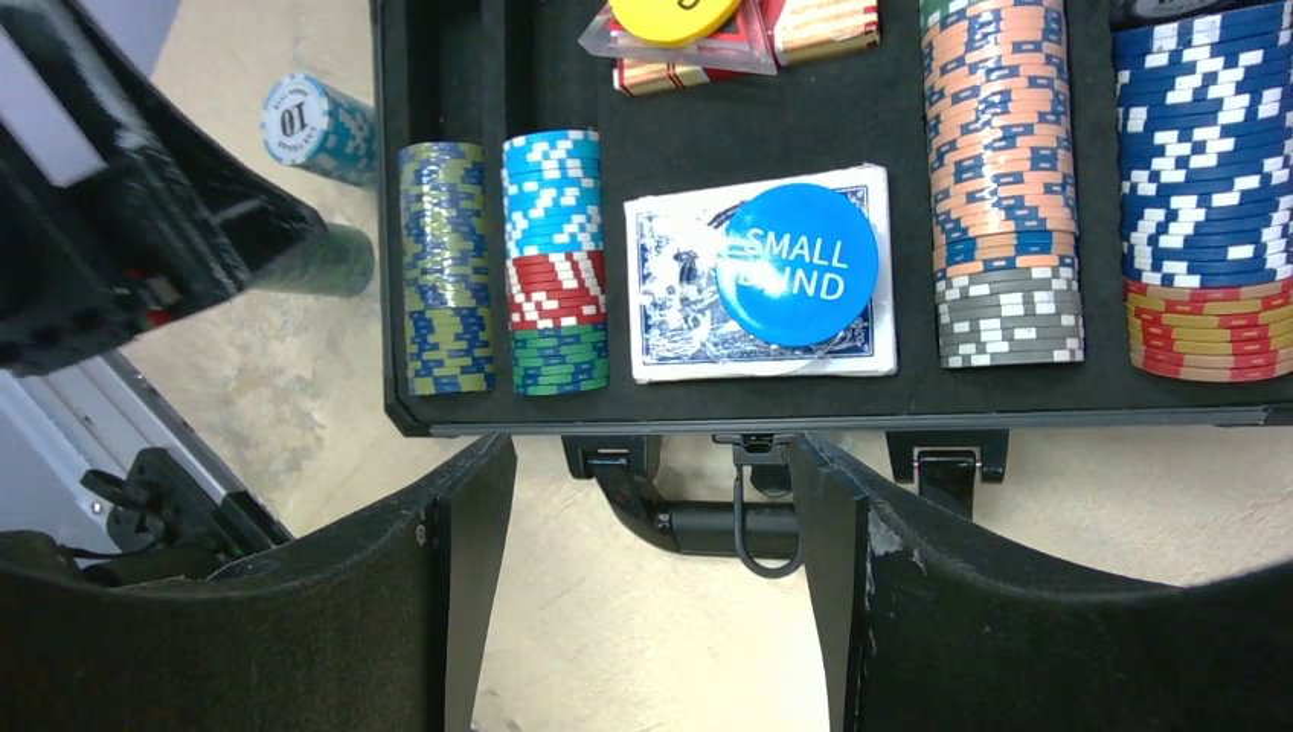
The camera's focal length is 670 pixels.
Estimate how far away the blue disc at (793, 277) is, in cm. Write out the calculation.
True size ≈ 4.9 cm
Edge pixels: (773, 344), (822, 188)
Size in the image = √((822 − 773)² + (344 − 188)²) = 164 px
Depth = focal length × true size ÷ size in the image = 670 × 4.9 ÷ 164 = 20.0 cm
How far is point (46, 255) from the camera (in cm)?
19.5
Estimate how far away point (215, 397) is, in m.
0.404
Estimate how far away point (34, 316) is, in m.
0.207
